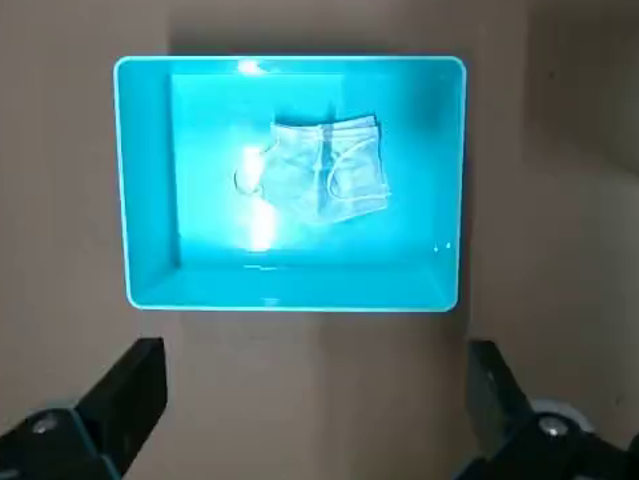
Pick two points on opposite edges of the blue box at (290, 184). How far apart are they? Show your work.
Physical span ≈ 32.5 cm
Endpoints: (119, 184), (463, 184)
Apparent span = 463 - 119 = 344 px
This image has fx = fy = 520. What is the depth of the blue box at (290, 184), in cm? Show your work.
Distance = focal length × physical span / apparent span = 520 × 32.5 / 344 = 49.1 cm
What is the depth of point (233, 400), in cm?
62.1
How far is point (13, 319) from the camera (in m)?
0.610
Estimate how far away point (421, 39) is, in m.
0.559
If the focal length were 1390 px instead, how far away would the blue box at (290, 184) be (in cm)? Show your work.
Distance = focal length × physical span / apparent span = 1390 × 32.5 / 344 = 131.3 cm
